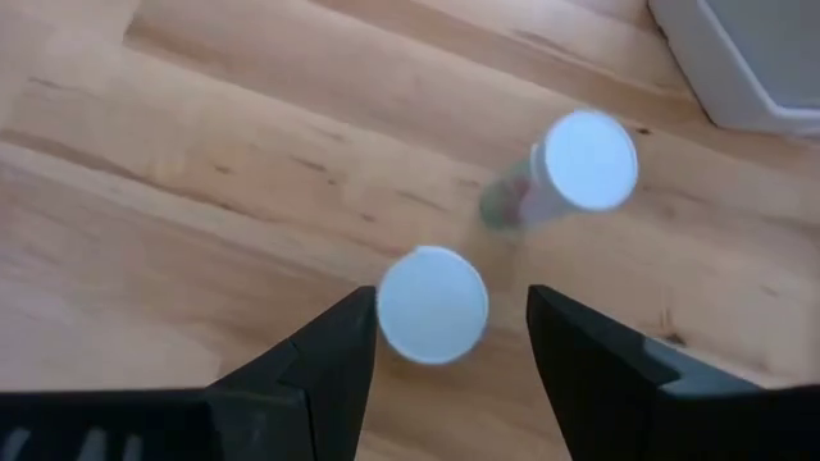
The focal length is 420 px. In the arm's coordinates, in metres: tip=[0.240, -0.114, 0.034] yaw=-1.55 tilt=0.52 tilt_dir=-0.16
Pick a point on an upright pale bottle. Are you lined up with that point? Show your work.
Upright pale bottle: pixel (431, 307)
Going straight down, the gripper lands at: (459, 300)
Error right in the picture ≈ -0.009 m
Error up in the picture ≈ -0.002 m
Picture right, in the arm's axes = (cos(yaw), sin(yaw)) = (cos(-1.55), sin(-1.55)) = (0.021, -1.000)
Picture up, in the arm's axes = (-sin(yaw), cos(yaw)) = (1.000, 0.021)
Move = error right × picture right + error up × picture up = -0.009 × (0.021, -1.000) + (-0.002) × (1.000, 0.021) = (-0.002, 0.009) m
New position = tip + move = (0.240, -0.114) + (-0.002, 0.009) = (0.238, -0.105) m
Length of the move = √((-0.002)² + 0.009²) = 0.009 m
Lined up (within 0.02 m)? 0.009 < 0.02, so yes
